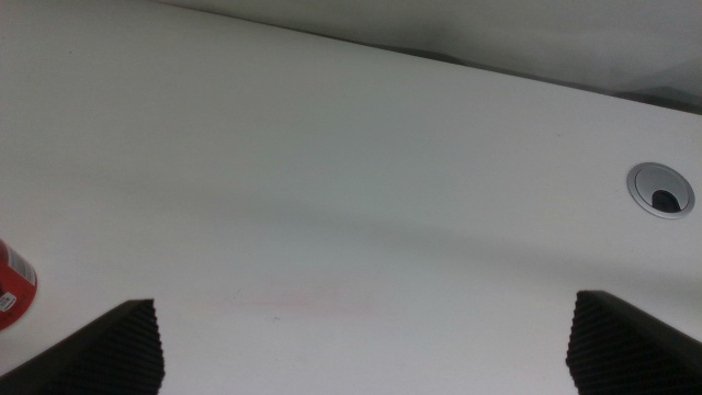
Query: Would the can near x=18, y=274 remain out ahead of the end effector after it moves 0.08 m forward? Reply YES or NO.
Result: YES
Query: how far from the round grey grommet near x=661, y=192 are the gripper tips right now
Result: 0.396 m
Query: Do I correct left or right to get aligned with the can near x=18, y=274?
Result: Left
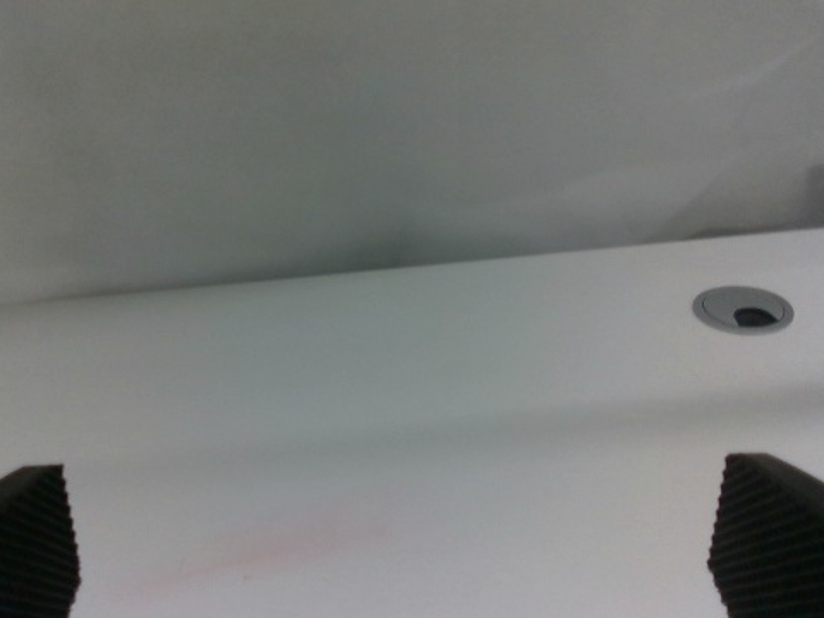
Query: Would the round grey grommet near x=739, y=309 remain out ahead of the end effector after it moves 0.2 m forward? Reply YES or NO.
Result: YES
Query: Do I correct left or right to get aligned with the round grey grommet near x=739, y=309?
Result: Right
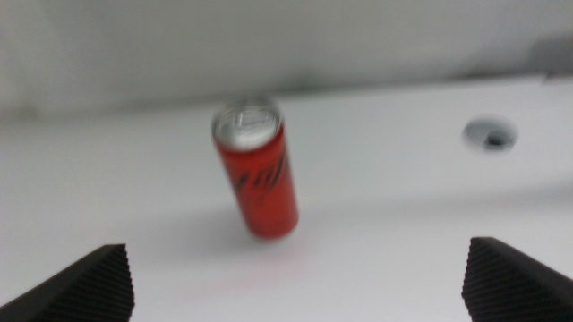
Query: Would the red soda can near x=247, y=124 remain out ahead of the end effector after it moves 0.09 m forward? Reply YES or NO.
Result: YES
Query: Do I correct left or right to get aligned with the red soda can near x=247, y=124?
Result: Left
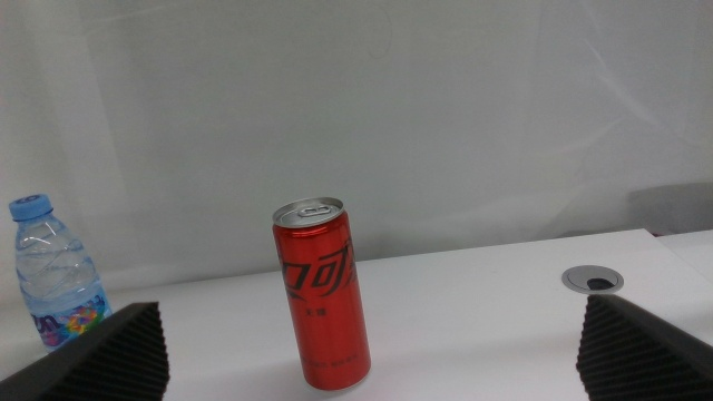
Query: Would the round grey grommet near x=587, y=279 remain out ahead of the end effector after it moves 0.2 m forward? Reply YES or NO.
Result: YES
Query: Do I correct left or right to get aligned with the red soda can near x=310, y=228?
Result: Left
